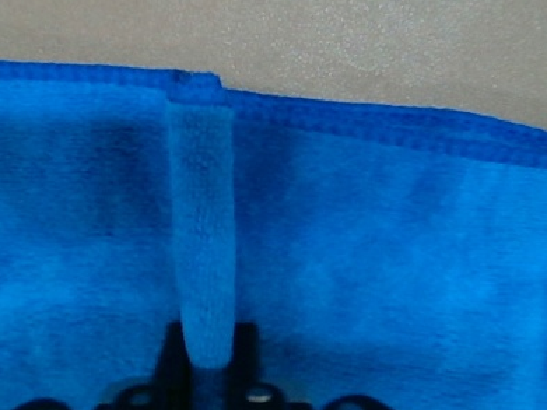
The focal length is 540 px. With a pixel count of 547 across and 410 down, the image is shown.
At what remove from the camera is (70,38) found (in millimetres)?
136

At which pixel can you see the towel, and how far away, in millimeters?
[427,225], 143 millimeters

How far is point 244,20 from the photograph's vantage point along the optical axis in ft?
0.451

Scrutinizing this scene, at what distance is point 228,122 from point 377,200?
4.3 cm

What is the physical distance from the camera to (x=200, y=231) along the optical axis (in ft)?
0.436

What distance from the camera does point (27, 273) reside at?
0.467 ft

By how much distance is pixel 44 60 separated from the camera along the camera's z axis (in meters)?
0.137

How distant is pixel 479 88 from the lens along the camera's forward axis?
143mm

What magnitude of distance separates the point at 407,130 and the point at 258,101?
3.8 centimetres

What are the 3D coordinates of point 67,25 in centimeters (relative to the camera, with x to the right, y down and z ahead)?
(-5.4, -4.7, 13.6)

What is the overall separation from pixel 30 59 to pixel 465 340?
13.8 cm

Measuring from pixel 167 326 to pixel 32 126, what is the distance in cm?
6.3

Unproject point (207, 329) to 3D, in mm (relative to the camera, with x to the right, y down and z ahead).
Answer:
(-16, 30, 136)

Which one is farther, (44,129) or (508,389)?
(508,389)

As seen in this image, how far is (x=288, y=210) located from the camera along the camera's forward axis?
5.51 inches

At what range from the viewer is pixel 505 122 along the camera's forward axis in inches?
5.54
